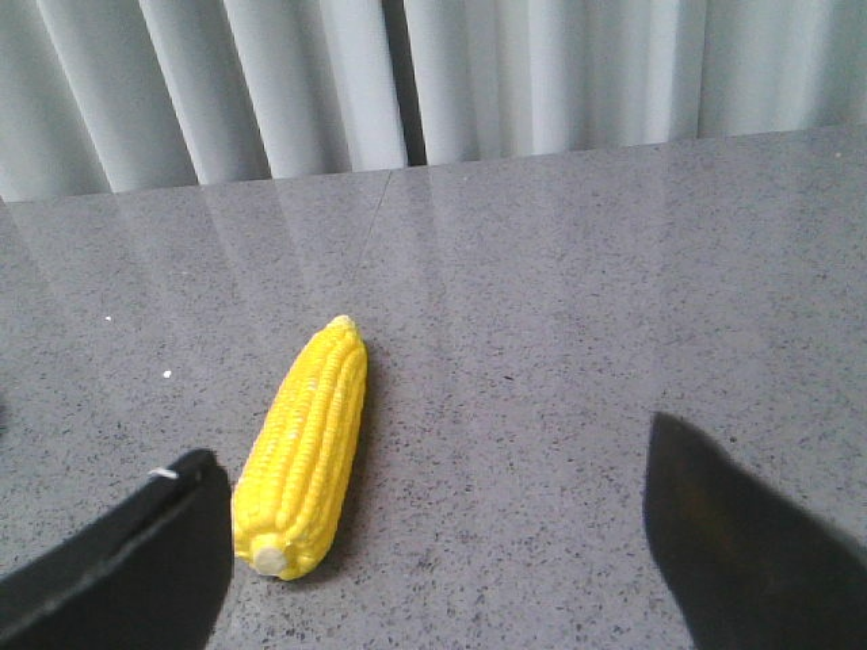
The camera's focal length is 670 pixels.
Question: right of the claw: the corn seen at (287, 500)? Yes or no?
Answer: no

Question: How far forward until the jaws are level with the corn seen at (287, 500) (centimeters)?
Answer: 14.1

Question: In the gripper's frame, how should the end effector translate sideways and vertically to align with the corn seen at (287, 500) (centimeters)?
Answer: left 6.5 / down 10.6

